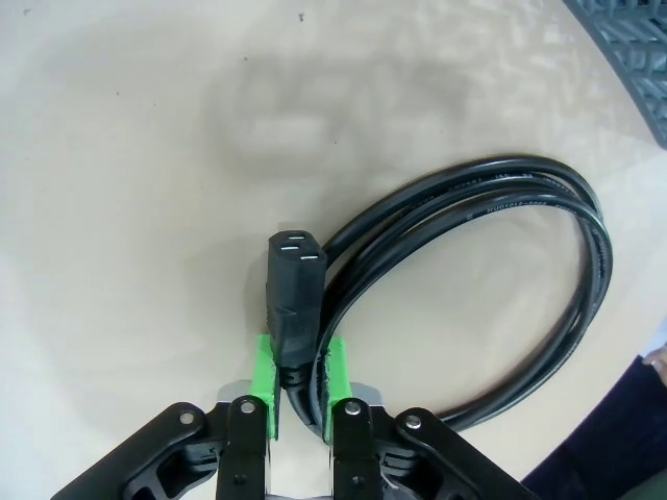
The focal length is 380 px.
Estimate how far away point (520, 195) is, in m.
0.133
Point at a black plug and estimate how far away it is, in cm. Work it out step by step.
Pixel: (297, 259)
Opposite edges: (266, 308), (320, 311)
Size in the image = sqrt((320 - 266)**2 + (311 - 308)**2) = 54 px
True size ~ 1.7 cm
Depth = focal length * true size / size in the image = 380 * 1.7 / 54 = 12.0 cm
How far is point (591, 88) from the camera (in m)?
0.129
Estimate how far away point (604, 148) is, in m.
0.141
